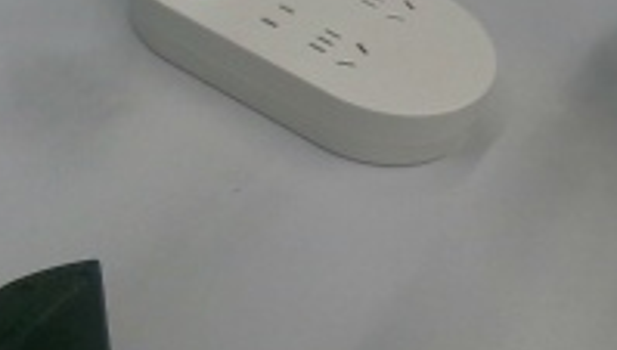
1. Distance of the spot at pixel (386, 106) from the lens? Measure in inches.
10.5
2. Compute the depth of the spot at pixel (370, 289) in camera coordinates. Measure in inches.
9.7
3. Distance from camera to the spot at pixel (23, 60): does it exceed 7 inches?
Yes
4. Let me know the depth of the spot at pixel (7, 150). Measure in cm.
27.0
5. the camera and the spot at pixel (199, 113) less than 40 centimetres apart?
Yes
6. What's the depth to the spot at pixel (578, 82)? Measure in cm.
34.7
